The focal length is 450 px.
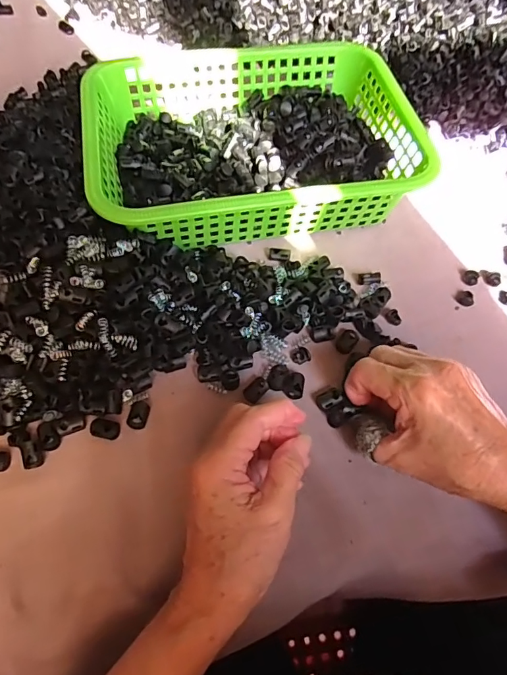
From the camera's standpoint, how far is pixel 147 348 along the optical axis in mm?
357

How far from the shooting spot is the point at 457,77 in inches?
22.08

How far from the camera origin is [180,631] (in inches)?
9.37

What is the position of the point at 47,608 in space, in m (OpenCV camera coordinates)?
(-0.129, 0.170, 0.283)

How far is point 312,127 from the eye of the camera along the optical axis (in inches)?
16.97

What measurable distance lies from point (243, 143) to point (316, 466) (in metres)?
0.31

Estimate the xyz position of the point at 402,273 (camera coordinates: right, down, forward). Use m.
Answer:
(0.139, -0.060, 0.423)

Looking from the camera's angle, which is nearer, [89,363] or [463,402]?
[463,402]

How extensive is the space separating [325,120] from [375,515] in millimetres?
362

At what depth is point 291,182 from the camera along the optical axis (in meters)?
0.42

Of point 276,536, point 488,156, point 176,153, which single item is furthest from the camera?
point 488,156

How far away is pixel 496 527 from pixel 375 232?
278 mm

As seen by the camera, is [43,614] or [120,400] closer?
[43,614]

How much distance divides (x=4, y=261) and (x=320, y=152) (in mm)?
293

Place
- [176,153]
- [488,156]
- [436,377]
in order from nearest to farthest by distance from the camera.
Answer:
[436,377] < [176,153] < [488,156]

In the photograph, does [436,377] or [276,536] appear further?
[436,377]

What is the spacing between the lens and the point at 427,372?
0.28 m

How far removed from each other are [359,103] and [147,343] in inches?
13.75

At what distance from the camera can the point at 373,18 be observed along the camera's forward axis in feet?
2.00

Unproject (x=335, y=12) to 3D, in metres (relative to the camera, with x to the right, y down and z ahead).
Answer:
(0.113, -0.449, 0.626)

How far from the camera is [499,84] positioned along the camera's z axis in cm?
55.3

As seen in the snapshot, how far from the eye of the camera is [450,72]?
56.7cm

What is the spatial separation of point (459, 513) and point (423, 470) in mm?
63
